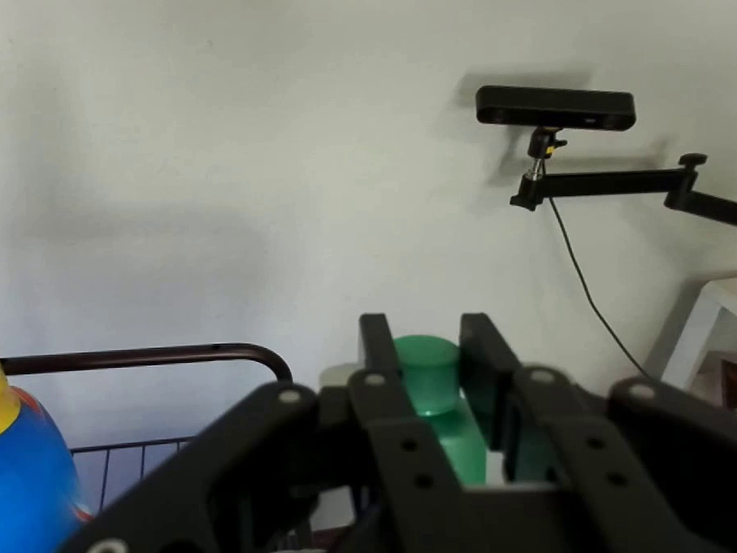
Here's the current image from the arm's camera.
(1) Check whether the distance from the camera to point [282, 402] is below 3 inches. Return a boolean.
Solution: false
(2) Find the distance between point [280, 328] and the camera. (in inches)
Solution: 35.2
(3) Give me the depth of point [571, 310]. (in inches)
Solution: 40.2
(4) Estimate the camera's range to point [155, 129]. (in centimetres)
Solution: 68.7
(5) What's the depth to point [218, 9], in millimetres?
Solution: 634
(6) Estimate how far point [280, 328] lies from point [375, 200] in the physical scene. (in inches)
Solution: 9.6
